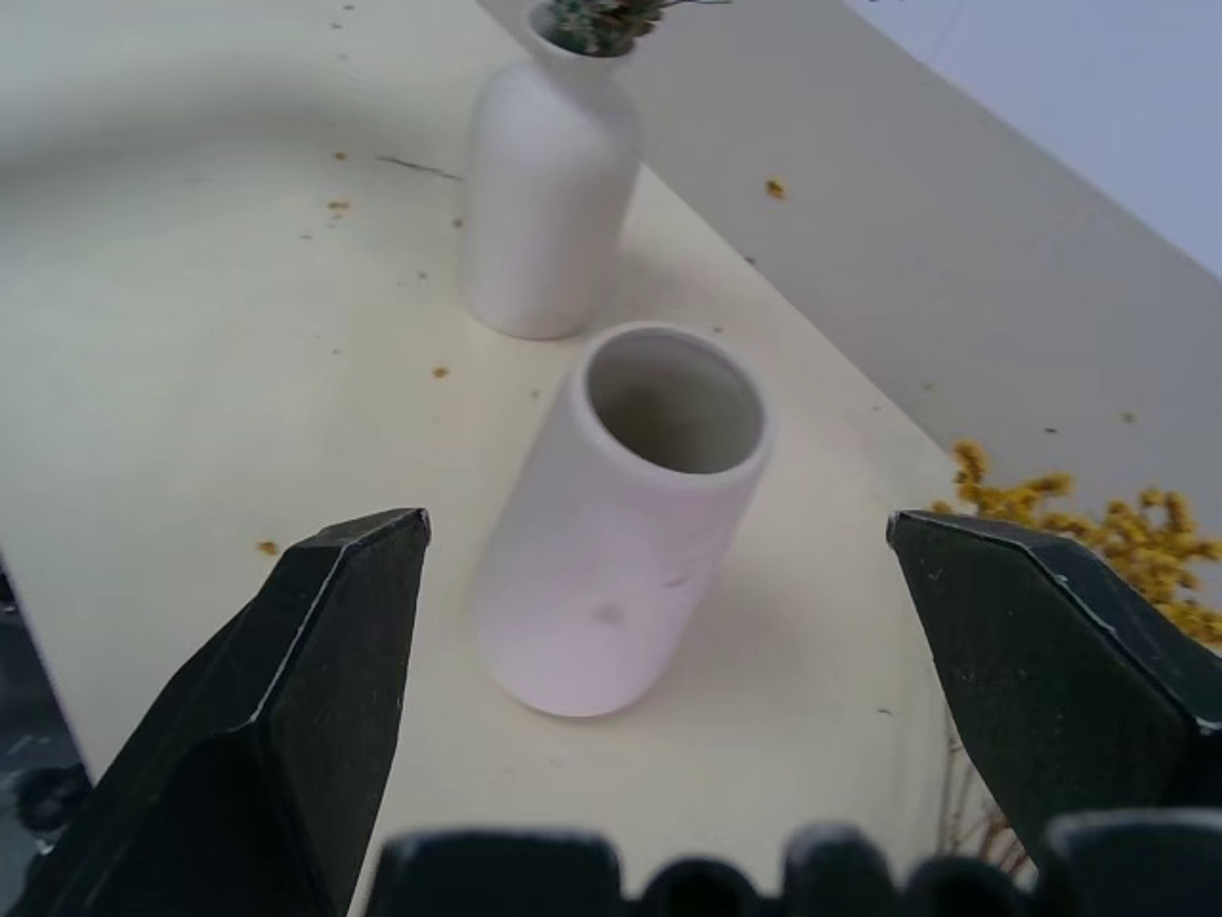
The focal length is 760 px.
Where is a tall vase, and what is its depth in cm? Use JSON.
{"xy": [554, 170], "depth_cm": 31.1}
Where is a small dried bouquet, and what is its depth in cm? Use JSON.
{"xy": [617, 33], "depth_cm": 28.4}
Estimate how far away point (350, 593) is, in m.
0.07
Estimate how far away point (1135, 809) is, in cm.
6.2
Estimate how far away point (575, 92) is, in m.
0.30
